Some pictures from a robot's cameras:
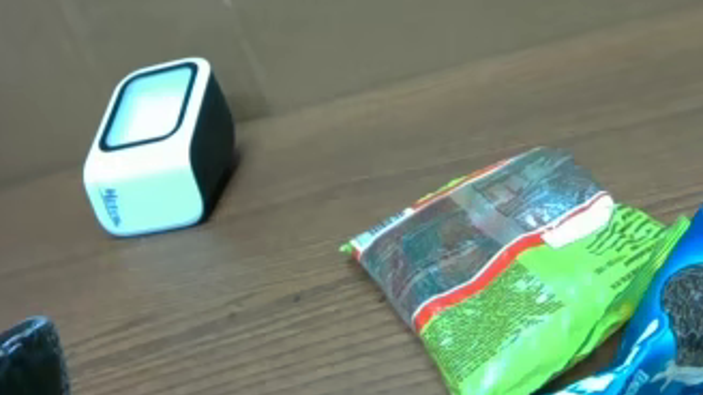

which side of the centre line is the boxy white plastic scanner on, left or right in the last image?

left

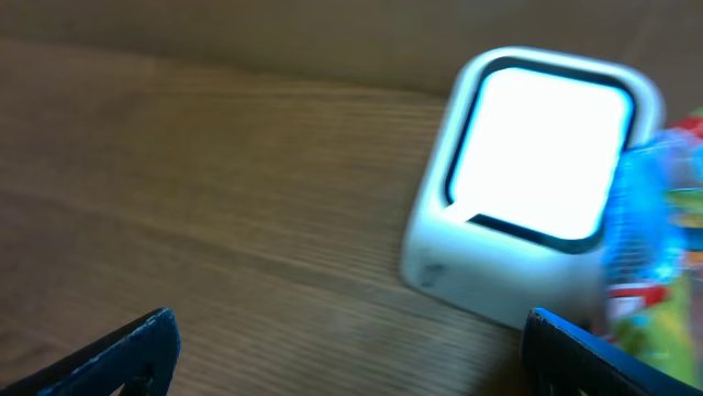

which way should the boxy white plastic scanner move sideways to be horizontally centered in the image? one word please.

left

